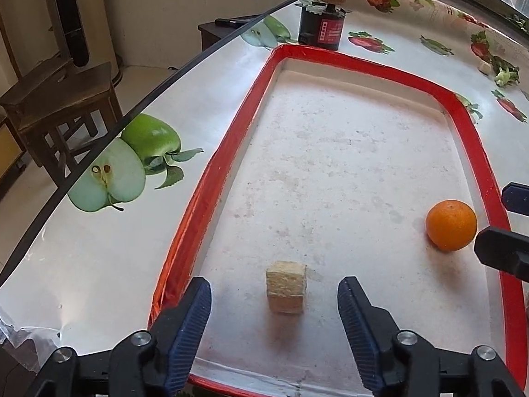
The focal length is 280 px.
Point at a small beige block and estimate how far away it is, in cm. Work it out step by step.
Location: (286, 276)
Edge pixels: (266, 286), (305, 288)
Span in pixels = √((305 − 266)² + (288 − 286)²) = 39 px
True span ≈ 1.8 cm
Depth = focal length × true span ÷ span in pixels = 280 × 1.8 ÷ 39 = 12.9 cm
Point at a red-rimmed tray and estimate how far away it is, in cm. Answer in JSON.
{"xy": [186, 260], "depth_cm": 13.6}
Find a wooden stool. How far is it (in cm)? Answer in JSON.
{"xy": [69, 102], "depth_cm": 70.7}
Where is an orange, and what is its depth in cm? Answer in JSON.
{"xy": [449, 220], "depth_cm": 15.2}
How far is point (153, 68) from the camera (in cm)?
170.9
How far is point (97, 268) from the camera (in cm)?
13.9
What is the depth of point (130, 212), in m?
0.163
